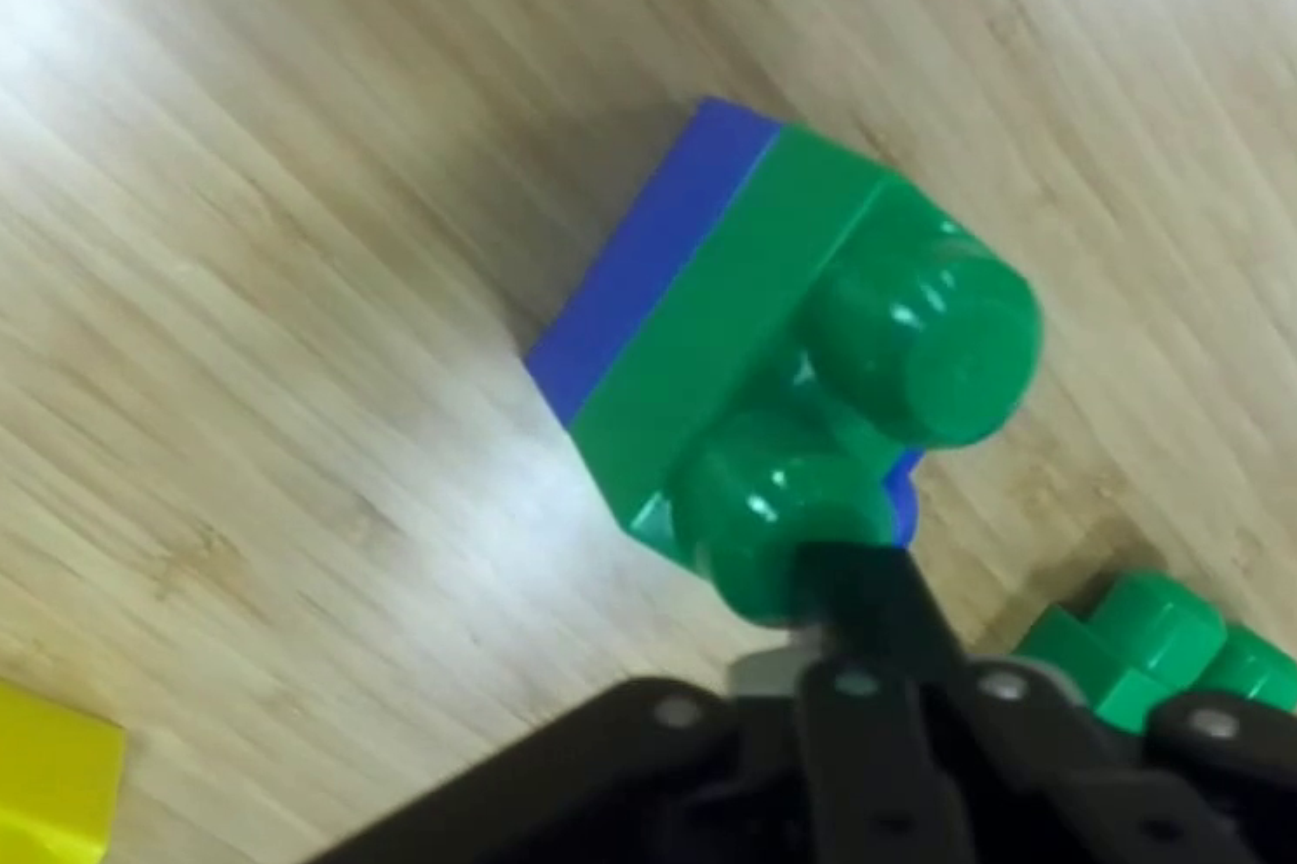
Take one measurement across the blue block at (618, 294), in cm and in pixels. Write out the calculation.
True size ≈ 6.2 cm
Endpoints: (547, 399), (746, 109)
Size in pixels = √((746 - 547)² + (399 - 109)²) = 352 px
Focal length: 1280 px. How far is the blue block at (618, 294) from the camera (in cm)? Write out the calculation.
Depth = focal length × true size / size in pixels = 1280 × 6.2 / 352 = 22.5 cm
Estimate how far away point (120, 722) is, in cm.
26.6
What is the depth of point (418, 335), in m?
0.25
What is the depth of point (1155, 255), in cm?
28.2
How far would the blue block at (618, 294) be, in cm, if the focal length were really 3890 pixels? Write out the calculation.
Depth = focal length × true size / size in pixels = 3890 × 6.2 / 352 = 68.5 cm
